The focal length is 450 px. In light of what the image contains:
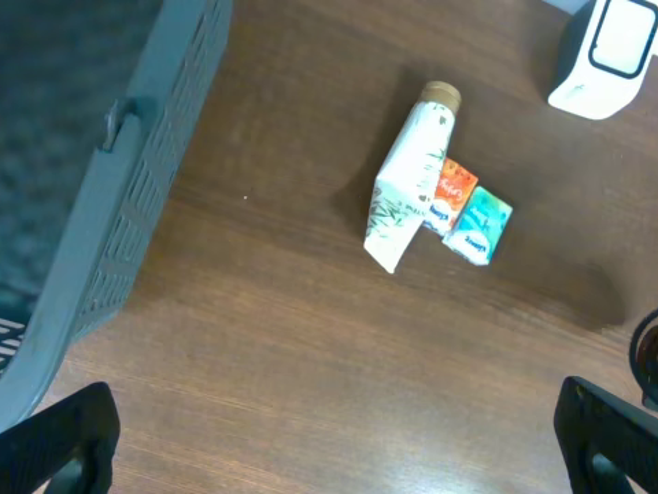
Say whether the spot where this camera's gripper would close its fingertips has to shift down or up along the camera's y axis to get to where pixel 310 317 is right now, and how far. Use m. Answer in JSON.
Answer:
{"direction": "down", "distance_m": 0.040}

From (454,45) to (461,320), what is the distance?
0.34 meters

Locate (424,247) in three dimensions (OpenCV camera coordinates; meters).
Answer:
(0.108, 0.001, 0.504)

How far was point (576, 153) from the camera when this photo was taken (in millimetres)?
560

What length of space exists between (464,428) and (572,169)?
1.137 feet

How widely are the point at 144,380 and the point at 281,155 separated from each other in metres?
0.27

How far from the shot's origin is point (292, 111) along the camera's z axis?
1.630ft

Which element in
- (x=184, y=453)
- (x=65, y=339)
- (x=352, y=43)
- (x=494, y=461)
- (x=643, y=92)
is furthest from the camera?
(x=643, y=92)

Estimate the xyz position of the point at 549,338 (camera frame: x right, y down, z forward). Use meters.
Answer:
(0.260, 0.108, 0.517)

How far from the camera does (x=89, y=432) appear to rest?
8.7cm

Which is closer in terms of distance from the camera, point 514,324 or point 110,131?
point 110,131

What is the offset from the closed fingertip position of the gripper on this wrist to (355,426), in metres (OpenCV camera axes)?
(0.027, 0.153, 0.368)

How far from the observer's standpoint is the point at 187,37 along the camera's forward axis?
0.771 feet

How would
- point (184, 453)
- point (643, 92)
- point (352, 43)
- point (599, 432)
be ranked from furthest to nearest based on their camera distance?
1. point (643, 92)
2. point (352, 43)
3. point (184, 453)
4. point (599, 432)

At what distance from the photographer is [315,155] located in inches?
19.49

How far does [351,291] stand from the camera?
481mm

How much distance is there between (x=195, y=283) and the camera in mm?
452

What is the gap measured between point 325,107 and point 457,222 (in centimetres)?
19.6

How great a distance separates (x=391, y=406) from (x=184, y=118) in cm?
34.8

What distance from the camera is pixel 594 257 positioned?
0.54m

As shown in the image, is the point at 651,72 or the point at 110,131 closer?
the point at 110,131

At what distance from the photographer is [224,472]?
1.422 feet

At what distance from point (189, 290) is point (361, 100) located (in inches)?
11.16

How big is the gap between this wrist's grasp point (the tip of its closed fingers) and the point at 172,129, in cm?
28.6

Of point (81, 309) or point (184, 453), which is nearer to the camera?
point (81, 309)

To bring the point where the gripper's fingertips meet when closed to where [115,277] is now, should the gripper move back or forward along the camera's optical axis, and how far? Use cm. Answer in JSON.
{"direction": "forward", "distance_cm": 23.7}

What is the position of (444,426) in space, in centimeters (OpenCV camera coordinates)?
(12.6, 19.5, 48.0)
